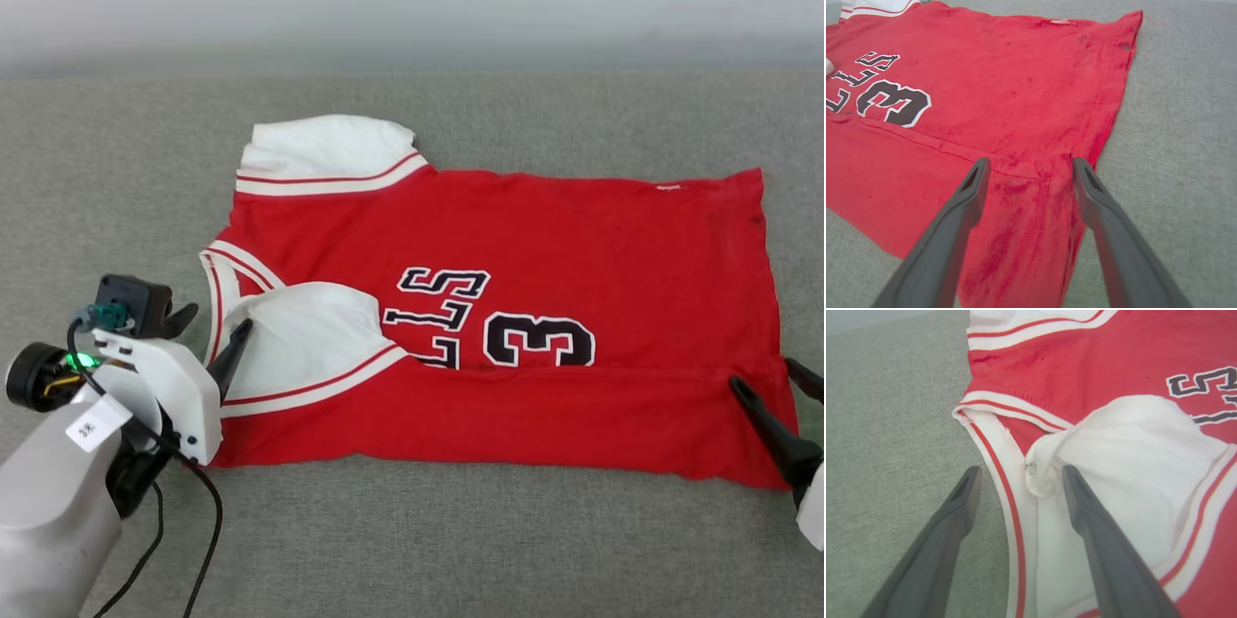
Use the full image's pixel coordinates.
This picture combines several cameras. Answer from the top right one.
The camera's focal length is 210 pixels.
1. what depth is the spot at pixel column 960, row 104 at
0.173 metres.
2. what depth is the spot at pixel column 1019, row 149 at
0.146 metres.
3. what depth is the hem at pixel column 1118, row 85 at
0.161 metres.
